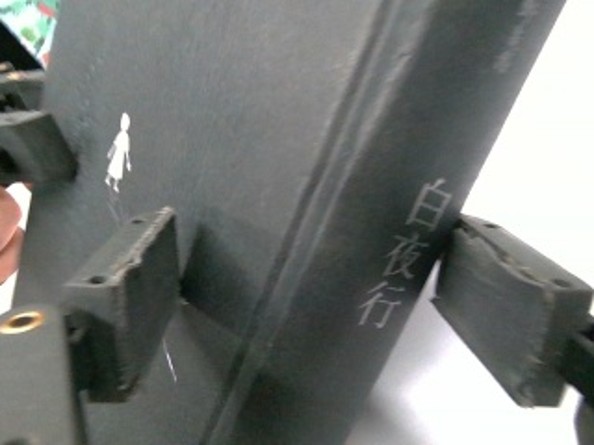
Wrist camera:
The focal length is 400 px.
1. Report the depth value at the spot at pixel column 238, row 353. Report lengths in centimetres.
8.1
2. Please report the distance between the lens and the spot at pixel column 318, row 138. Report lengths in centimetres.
7.1
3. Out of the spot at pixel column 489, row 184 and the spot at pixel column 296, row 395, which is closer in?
spot at pixel column 296, row 395
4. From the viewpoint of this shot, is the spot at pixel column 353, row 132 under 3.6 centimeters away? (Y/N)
N
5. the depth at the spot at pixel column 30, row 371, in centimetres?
5.1
